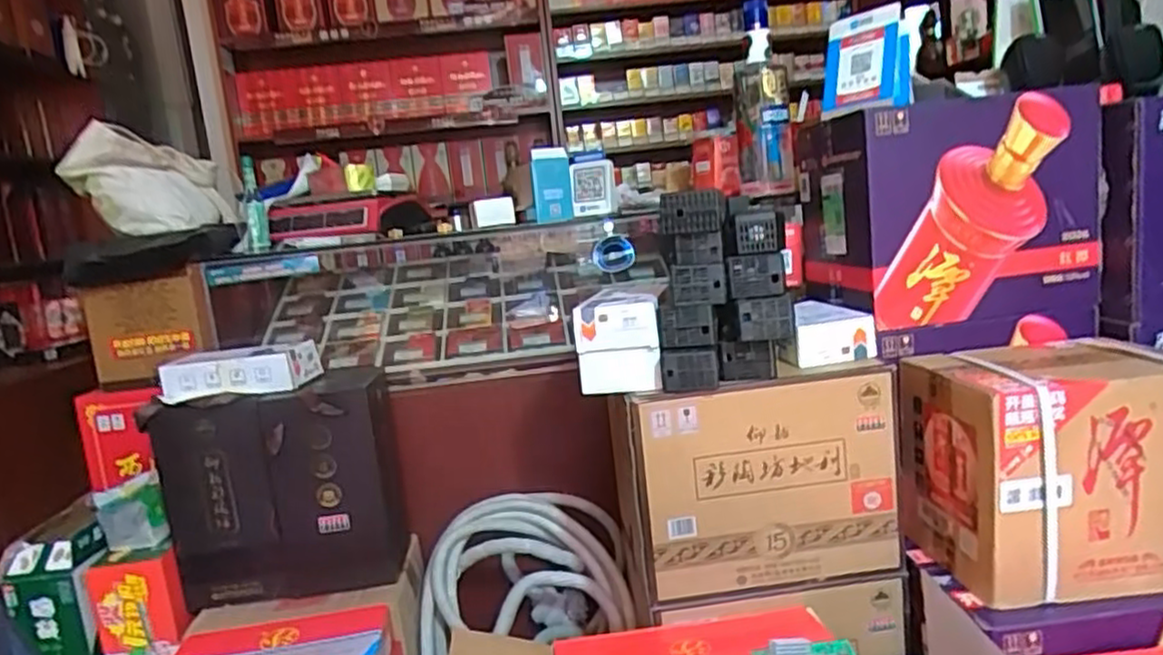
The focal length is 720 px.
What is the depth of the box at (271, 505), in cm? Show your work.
Edges: (163, 505), (398, 465)
Actual size: about 41.7 cm
Size in pixels = sqrt((398 - 163)^2 + (505 - 465)^2) = 238 px
Depth = focal length * actual size / size in pixels = 720 * 41.7 / 238 = 126.2 cm
